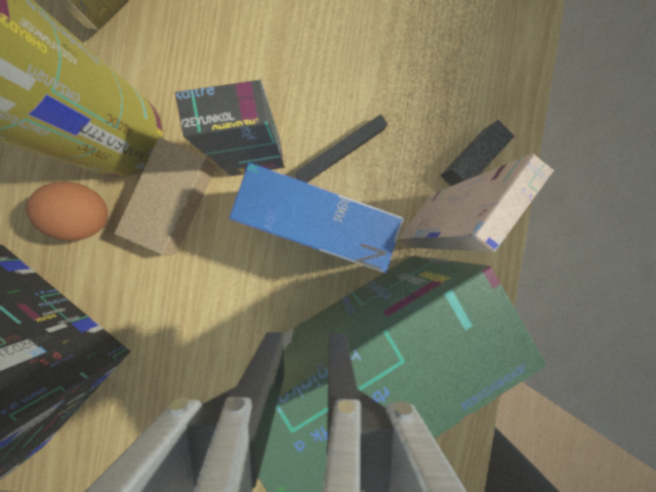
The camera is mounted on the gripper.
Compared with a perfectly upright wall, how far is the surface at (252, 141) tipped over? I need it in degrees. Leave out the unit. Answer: 0
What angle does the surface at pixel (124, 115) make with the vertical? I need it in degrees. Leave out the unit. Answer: 0
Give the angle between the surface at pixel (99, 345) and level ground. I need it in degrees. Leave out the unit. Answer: 90
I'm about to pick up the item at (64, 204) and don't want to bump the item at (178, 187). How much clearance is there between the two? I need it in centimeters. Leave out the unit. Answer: 1.3
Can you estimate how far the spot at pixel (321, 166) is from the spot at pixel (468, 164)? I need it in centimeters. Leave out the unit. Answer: 10.9
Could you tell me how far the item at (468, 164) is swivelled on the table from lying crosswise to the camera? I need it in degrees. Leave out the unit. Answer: 47
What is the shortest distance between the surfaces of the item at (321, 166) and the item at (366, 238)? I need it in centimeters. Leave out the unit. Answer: 1.0
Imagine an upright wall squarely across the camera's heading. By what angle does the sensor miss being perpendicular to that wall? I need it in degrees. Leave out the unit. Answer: 3
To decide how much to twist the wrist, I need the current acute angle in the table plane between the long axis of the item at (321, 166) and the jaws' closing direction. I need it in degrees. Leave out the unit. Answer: 36
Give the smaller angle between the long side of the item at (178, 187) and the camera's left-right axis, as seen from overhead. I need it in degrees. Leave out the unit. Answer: 66
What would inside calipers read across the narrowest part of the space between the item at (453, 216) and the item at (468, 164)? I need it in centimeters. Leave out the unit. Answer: 1.4
